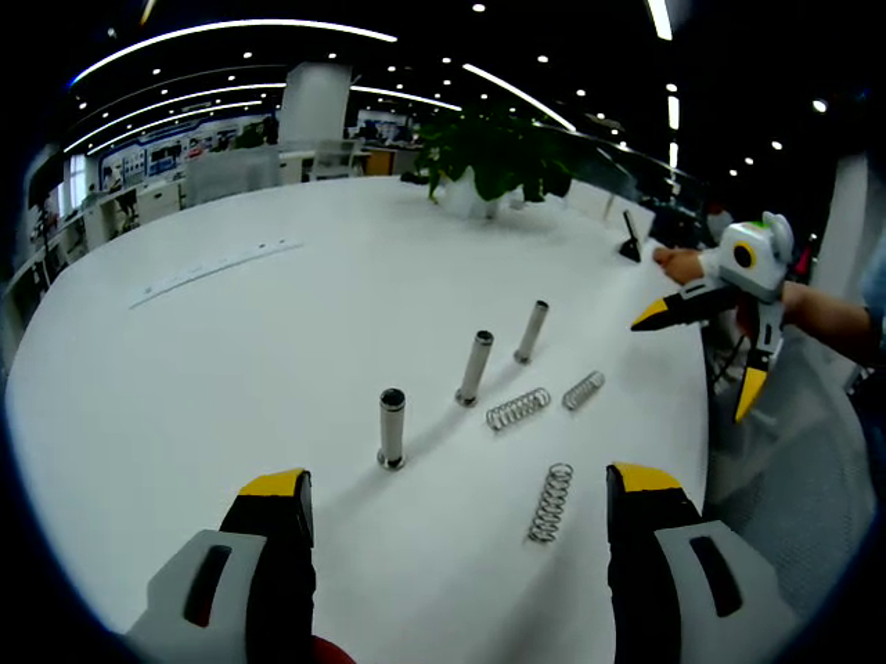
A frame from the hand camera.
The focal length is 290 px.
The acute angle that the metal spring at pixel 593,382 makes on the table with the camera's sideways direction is 35 deg.
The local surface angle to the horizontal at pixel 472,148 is 87 deg.
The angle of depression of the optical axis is 36 deg.
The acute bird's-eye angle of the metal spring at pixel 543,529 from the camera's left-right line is 64 deg.
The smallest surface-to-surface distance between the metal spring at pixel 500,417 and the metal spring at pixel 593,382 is 0.013 m.
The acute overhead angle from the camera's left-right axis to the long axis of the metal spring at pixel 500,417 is 28 deg.
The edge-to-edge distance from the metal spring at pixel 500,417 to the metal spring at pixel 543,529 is 0.043 m.
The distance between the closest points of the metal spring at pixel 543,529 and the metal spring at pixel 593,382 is 0.052 m.
